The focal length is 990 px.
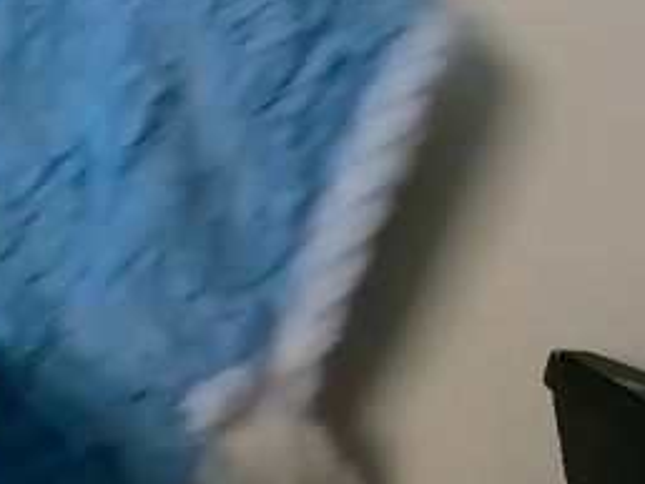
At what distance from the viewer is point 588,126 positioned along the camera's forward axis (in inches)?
6.15

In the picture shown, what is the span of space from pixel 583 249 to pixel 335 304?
3.9cm

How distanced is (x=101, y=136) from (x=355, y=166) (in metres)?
0.034

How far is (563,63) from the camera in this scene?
0.162 metres

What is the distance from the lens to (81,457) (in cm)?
12.3

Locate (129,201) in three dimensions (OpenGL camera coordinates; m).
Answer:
(-0.026, 0.005, -0.129)

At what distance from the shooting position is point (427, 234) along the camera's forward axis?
15.5 cm

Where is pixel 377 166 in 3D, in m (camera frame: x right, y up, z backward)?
(0.007, 0.010, -0.136)

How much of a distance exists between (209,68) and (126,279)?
30mm

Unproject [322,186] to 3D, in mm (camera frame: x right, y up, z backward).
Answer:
(0, 7, -134)

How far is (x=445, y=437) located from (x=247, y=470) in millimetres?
29

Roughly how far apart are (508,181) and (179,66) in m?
0.054

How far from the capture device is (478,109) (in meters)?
0.163

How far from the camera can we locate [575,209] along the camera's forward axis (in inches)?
5.93

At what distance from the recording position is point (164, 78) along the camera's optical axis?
0.132m

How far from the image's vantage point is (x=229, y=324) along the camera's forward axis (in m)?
0.129

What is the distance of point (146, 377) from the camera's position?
0.412 ft

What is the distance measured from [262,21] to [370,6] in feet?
0.050
